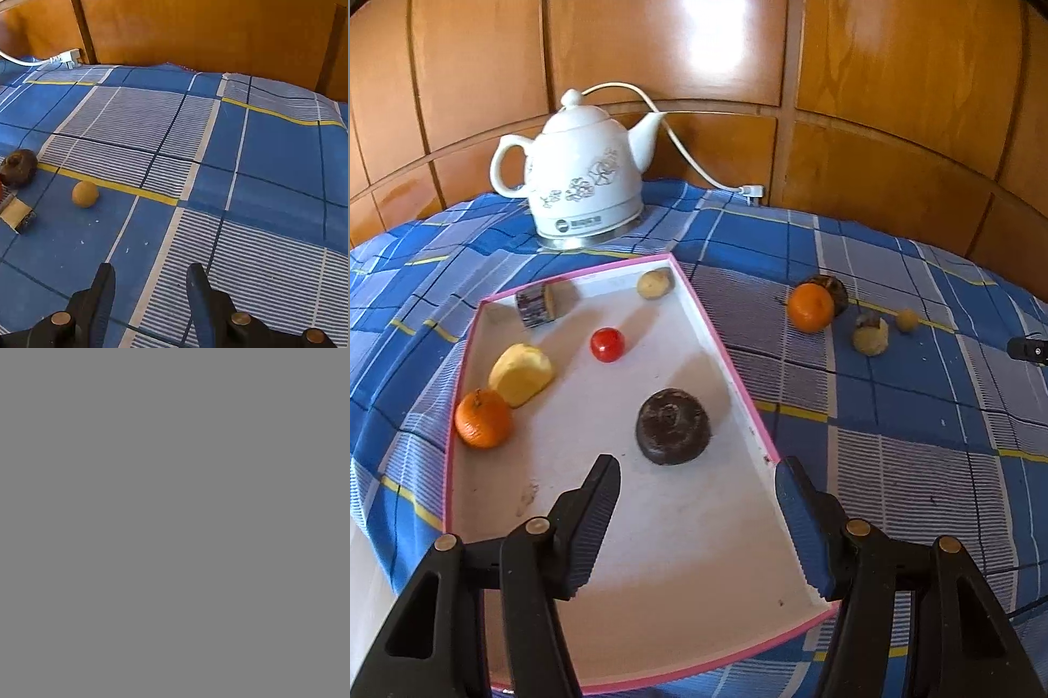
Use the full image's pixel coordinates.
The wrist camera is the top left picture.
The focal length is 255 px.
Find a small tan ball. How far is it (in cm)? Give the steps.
Pixel: (86, 193)
Edges: (78, 207), (91, 182)
Size in pixels = sqrt((91 - 78)**2 + (207 - 182)**2) = 28 px
Actual size ~ 2.4 cm
Depth = focal length * actual size / size in pixels = 255 * 2.4 / 28 = 21.9 cm
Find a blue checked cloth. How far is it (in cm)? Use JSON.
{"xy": [259, 182], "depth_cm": 21.9}
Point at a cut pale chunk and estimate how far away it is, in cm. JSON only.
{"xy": [17, 215], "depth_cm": 20.2}
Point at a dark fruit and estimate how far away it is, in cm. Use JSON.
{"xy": [18, 168], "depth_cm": 23.6}
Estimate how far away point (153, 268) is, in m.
0.190
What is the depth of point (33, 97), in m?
0.345
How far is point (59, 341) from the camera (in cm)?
6.5
